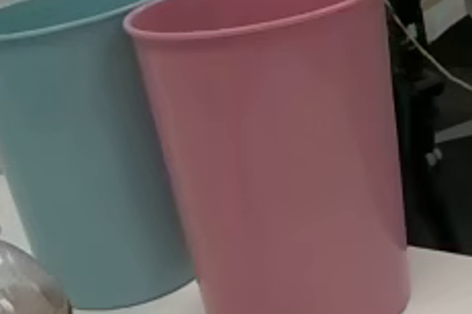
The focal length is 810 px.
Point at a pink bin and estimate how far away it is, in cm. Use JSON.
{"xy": [278, 125], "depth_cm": 45.0}
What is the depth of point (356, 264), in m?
0.50
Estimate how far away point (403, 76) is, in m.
1.06
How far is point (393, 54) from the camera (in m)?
1.04
